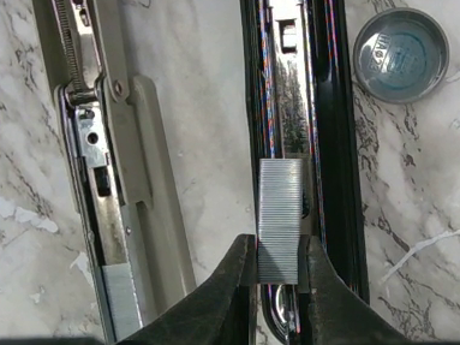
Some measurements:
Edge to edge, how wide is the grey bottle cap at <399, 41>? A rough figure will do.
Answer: 3 cm.
